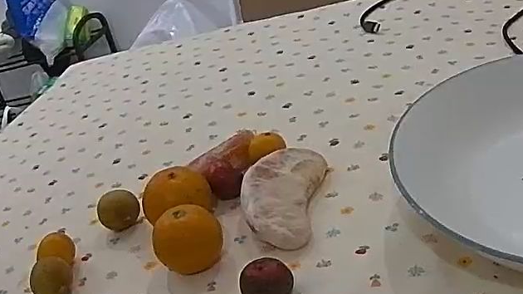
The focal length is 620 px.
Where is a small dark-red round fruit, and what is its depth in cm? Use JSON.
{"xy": [266, 282], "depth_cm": 28.8}
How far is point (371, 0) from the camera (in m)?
0.646
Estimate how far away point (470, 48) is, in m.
0.500
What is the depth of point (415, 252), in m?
0.306
